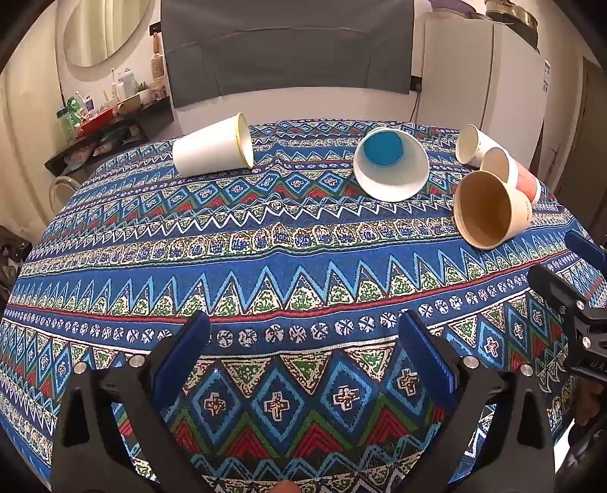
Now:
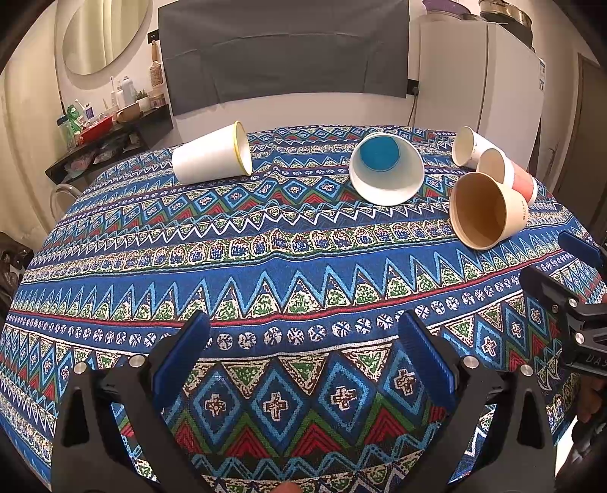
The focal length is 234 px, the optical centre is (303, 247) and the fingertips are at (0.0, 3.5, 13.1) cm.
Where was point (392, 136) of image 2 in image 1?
[396, 132]
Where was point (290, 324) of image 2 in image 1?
[291, 321]
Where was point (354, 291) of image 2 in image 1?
[357, 288]
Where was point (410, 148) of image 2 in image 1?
[415, 144]
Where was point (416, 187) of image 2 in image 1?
[420, 183]
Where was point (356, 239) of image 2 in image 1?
[359, 235]
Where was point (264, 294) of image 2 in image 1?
[265, 290]
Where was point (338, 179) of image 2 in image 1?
[341, 173]
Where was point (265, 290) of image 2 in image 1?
[267, 286]
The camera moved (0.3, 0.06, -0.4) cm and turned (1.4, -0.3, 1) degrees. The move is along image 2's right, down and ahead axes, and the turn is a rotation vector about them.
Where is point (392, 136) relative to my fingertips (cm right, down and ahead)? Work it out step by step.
Same point in image 1: (396, 132)
Lens distortion: too large to triangulate
Estimated depth ~ 18.9 cm
Right of the camera ~ 8.2 cm
Down from the camera ~ -10.3 cm
From the fingertips = (right, down, depth) - fingertips = (8.2, -10.3, 18.9) - (0.0, 3.5, 13.1) = (8.2, -13.8, 5.8) cm
Would closing now pinch that exact spot? no
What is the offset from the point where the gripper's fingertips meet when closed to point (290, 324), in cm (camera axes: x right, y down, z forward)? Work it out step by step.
Same point in image 1: (291, 321)
Lens distortion: small
With the camera's turn undone = (291, 321) rotated by (-1.4, 0.3, -1) degrees = (293, 328)
Parallax in y = 328 - 324 = 4 px, too small to triangulate
Estimated depth ~ 14.1 cm
Right of the camera ~ -0.8 cm
Down from the camera ~ 4.8 cm
From the fingertips = (right, down, depth) - fingertips = (-0.8, 4.8, 14.1) - (0.0, 3.5, 13.1) = (-0.8, 1.3, 1.0) cm
Would closing now pinch that exact spot? maybe
